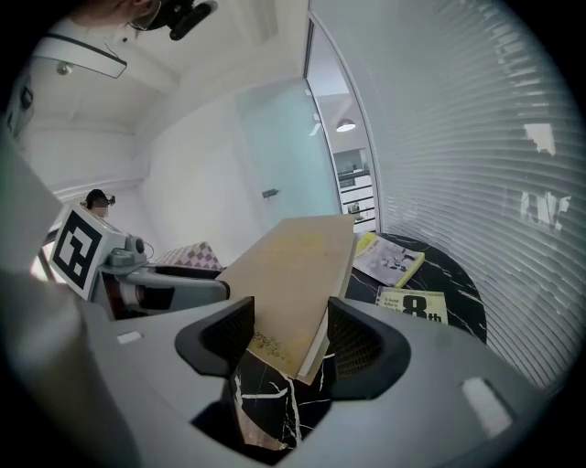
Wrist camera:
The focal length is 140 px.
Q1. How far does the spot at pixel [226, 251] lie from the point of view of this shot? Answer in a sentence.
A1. Looking through the camera, the spot at pixel [226, 251] is about 1.94 meters away.

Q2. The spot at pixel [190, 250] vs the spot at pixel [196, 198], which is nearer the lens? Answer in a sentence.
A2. Of the spot at pixel [190, 250] and the spot at pixel [196, 198], the shallower in depth is the spot at pixel [190, 250].

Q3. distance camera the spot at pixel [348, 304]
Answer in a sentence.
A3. The camera depth at the spot at pixel [348, 304] is 0.07 meters.

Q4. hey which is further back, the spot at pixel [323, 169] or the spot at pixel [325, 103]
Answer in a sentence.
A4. Of the two, the spot at pixel [323, 169] and the spot at pixel [325, 103], the farther is the spot at pixel [325, 103].

